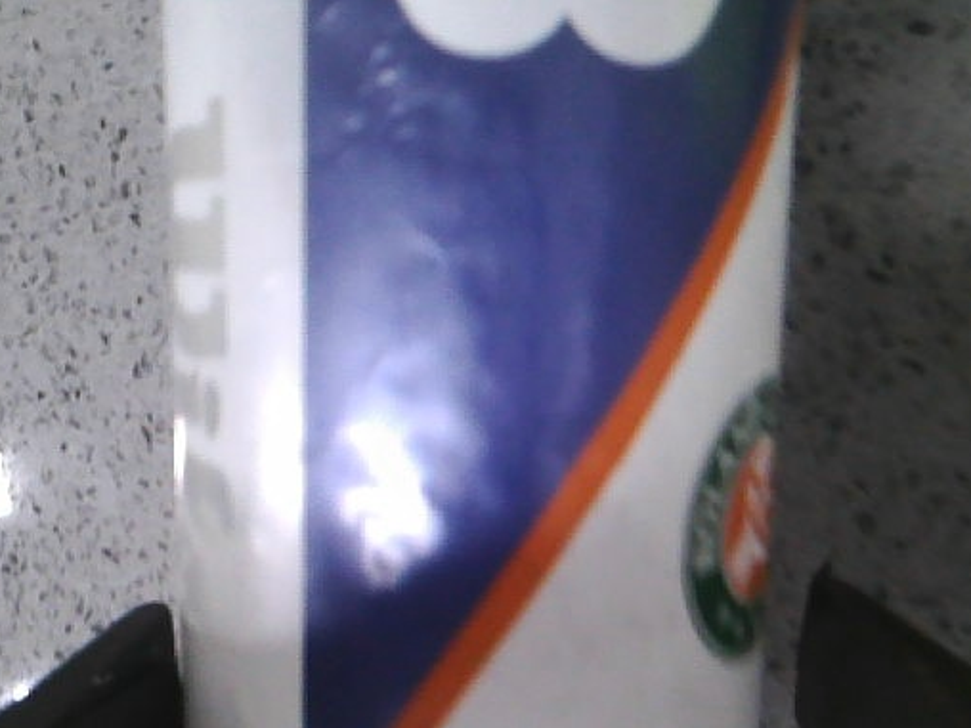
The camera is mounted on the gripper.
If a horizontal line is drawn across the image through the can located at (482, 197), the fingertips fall below it.
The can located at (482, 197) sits 2.6 inches from the gripper's fingertips.
